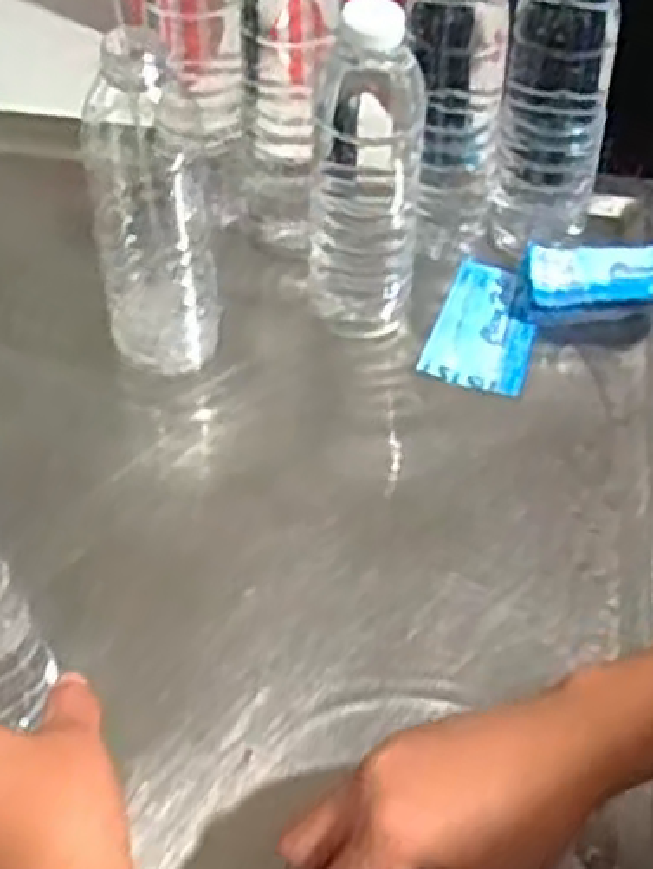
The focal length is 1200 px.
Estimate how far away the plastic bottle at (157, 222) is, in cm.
63.0
